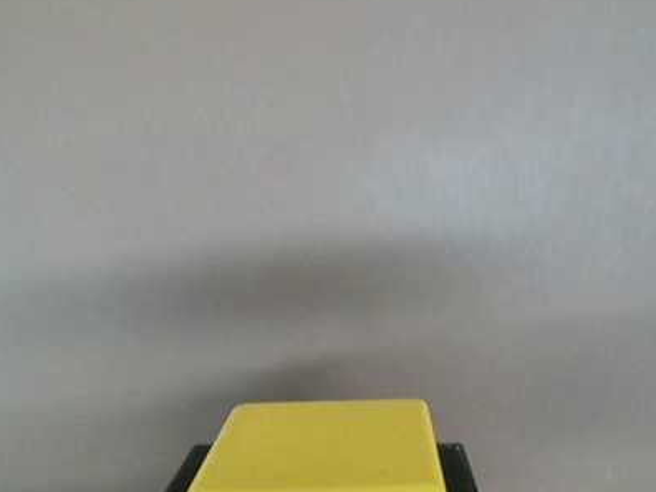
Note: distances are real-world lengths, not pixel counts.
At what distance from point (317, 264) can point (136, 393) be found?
0.332 feet

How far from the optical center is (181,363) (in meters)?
0.293

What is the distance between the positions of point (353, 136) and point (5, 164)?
16.0 cm

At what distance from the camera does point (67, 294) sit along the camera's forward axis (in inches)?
11.76

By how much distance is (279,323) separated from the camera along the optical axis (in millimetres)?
287

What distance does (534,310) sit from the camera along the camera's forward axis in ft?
0.896

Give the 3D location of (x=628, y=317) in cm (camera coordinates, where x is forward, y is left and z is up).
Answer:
(26.8, -13.0, -3.1)

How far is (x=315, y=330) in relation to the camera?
0.935 feet

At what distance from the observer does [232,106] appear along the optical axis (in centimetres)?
28.8

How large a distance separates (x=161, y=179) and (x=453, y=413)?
0.544ft

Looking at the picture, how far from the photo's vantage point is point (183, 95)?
0.952 feet

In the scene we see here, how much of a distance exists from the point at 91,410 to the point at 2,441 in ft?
0.150

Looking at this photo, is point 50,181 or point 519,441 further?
point 50,181

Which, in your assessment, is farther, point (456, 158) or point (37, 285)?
point (37, 285)

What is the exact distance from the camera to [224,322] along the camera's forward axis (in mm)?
290

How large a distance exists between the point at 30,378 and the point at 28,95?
12.9 centimetres

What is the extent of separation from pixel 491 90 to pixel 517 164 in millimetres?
34

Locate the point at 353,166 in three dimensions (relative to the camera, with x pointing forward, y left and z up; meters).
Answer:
(0.282, -0.012, 0.035)

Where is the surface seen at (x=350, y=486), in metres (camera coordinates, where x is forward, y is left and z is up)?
(0.123, -0.004, -0.046)

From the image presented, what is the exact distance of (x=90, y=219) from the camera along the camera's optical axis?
0.297m

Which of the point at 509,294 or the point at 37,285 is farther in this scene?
the point at 37,285
